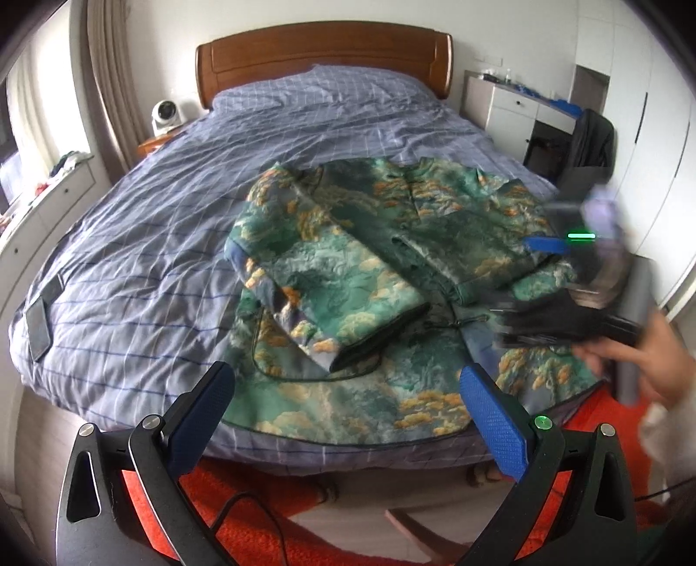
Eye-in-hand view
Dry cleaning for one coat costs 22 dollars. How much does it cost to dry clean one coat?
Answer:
22 dollars
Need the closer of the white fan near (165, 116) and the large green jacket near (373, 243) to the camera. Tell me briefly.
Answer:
the large green jacket
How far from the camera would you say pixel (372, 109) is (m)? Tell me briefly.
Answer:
Roughly 1.119 m.
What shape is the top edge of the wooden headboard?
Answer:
The top edge of the headboard is gently curved, like a low arch.
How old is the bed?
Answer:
I can't tell the bed's age from the photo.
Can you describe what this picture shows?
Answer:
A green patterned garment is spread on a bed with checked bedding in a bedroom, with gripper jaws in the foreground and a hand holding another device at the right.
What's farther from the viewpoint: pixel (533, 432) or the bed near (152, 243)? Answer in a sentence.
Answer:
It's the bed near (152, 243).
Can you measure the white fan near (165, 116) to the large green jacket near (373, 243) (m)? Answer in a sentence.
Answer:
I get 2.193 m.
